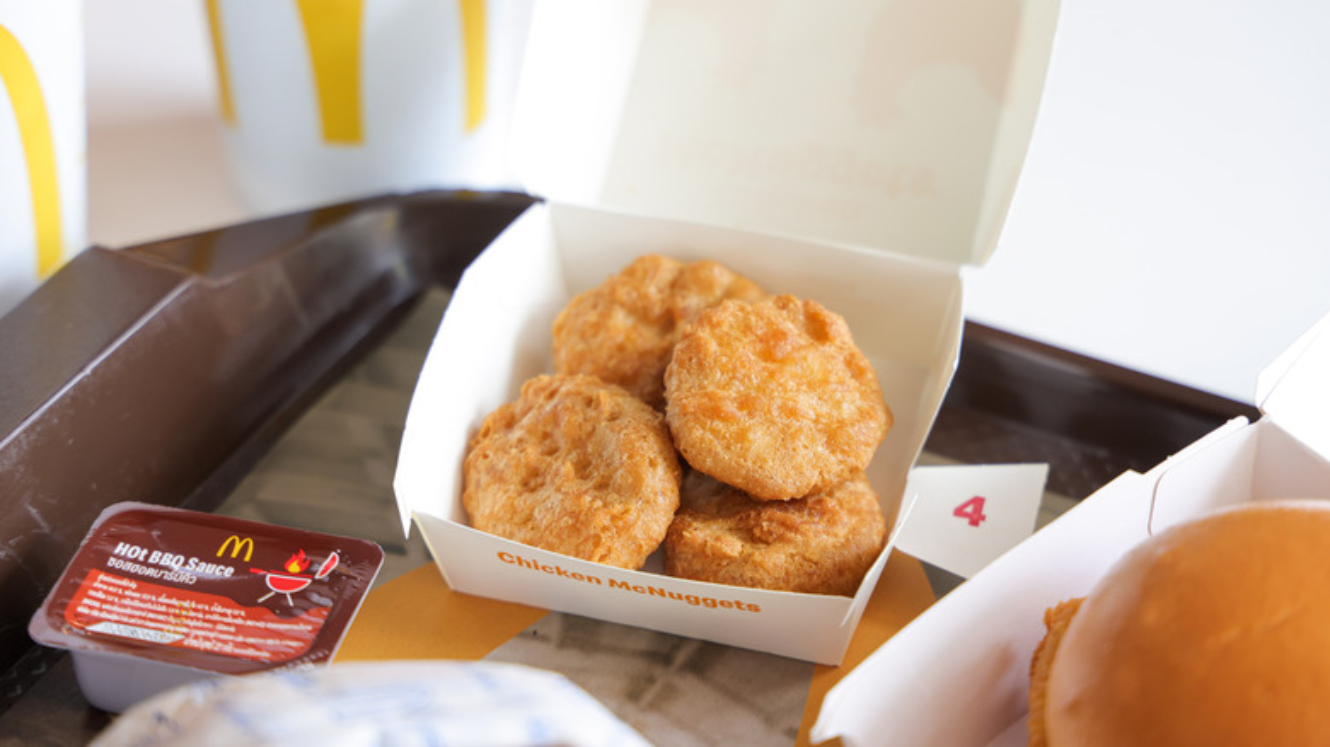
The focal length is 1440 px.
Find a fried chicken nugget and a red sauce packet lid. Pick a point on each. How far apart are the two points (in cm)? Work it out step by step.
Fried chicken nugget: pixel (774, 398), depth: about 29.2 cm
Red sauce packet lid: pixel (205, 589), depth: about 27.9 cm
Offset across the image: about 11.7 cm
Depth offset = 29.2 - 27.9 = 1.3 cm
Total distance = sqrt(offset across the image^2 + depth offset^2) = sqrt(11.7^2 + 1.3^2) = 11.8 cm
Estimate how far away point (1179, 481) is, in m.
0.277
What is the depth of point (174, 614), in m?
0.273
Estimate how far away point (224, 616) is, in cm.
27.4
